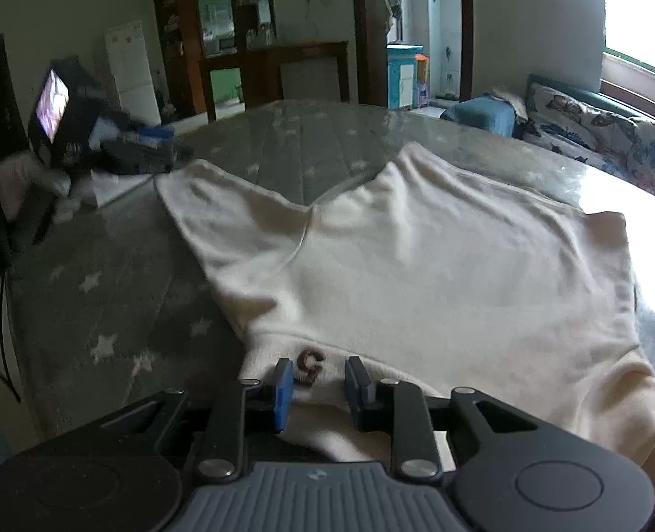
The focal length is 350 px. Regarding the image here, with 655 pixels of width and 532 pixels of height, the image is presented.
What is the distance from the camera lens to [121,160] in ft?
0.851

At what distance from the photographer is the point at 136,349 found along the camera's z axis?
19.8cm

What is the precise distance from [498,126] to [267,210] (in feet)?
4.039

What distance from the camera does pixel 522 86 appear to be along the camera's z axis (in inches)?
59.62

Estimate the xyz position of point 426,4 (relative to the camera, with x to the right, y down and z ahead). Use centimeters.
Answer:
(115.1, -301.4, 298.9)

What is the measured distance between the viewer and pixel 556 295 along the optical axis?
0.220 m

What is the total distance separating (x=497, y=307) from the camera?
0.708ft

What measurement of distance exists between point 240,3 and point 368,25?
54.80 inches

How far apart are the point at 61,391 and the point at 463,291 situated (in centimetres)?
28.7

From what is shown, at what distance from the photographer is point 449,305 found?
220mm

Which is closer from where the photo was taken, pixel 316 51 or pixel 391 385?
pixel 391 385

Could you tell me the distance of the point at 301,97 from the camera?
8.179 feet

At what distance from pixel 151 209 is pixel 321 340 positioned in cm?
27.8

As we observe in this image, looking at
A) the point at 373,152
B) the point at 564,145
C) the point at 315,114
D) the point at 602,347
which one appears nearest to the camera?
the point at 602,347

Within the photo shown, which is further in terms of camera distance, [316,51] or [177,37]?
[177,37]

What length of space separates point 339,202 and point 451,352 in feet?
0.578

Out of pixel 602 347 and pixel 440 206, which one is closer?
pixel 602 347

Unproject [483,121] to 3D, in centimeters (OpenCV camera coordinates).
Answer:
(58.8, -55.1, 112.6)

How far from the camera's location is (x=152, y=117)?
3310 millimetres

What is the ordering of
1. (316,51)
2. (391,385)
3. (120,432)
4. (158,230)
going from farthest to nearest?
(316,51)
(158,230)
(391,385)
(120,432)

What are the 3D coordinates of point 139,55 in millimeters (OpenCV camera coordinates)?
(-2024, -2343, 2843)

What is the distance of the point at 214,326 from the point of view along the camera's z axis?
213mm

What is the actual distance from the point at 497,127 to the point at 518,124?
340 millimetres
